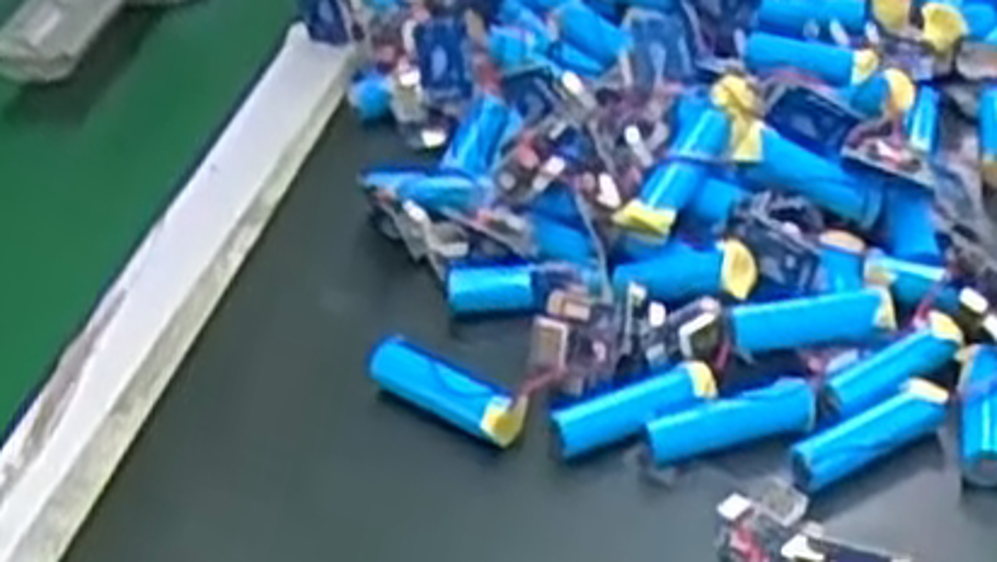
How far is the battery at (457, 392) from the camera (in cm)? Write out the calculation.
Edge pixels: (368, 356), (523, 430)
Actual size ≈ 5.2 cm
Apparent size = sqrt((523 - 368)^2 + (430 - 356)^2) = 172 px
Focal length ≈ 1730 px
Depth = focal length * actual size / apparent size = 1730 * 5.2 / 172 = 52.3 cm
